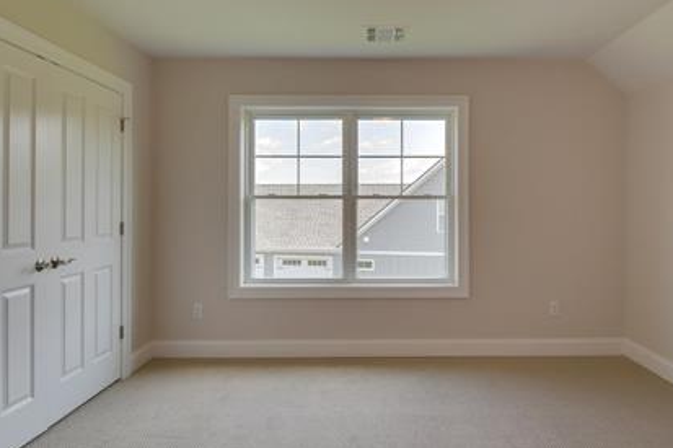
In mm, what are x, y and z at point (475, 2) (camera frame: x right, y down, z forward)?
(826, -1311, 2449)

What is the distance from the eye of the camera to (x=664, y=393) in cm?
279

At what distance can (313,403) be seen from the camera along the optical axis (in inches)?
114

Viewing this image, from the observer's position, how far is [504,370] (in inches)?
129

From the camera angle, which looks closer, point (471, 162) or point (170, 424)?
point (170, 424)

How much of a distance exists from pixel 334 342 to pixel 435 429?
52.8 inches

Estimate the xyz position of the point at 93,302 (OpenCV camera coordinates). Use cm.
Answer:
(-155, 50, 309)

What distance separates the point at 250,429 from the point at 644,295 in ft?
10.00

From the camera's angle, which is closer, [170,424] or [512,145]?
[170,424]

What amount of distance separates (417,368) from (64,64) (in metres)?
3.08

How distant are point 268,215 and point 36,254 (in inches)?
65.7

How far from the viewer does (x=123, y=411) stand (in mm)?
2921

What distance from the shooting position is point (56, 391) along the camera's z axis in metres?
2.77

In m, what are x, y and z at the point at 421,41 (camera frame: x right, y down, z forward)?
(0.63, -1.34, 3.10)

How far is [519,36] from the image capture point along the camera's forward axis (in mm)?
2955

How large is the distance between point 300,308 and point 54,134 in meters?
2.07

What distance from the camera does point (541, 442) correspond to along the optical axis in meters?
2.29

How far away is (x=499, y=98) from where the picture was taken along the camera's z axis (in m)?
3.50

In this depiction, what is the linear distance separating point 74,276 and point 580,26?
3636 mm

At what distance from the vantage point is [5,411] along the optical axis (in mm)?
2417

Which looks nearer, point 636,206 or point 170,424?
point 170,424
